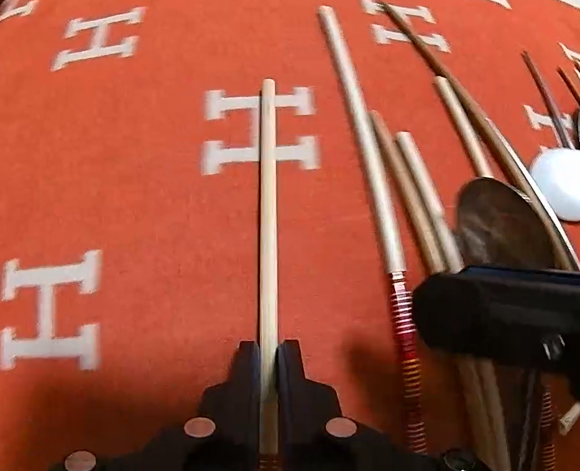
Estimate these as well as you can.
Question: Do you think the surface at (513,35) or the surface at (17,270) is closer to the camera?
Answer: The surface at (17,270)

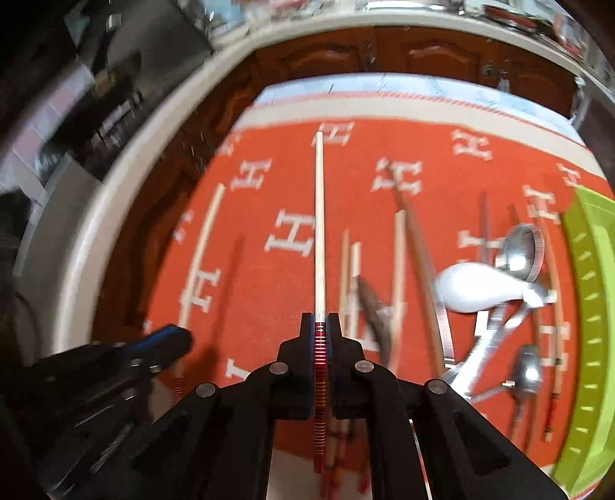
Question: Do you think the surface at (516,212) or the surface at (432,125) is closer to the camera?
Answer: The surface at (516,212)

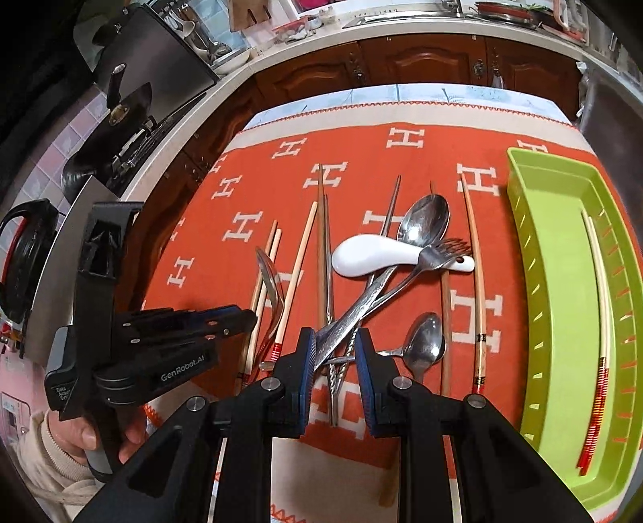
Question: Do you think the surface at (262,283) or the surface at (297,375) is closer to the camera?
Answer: The surface at (297,375)

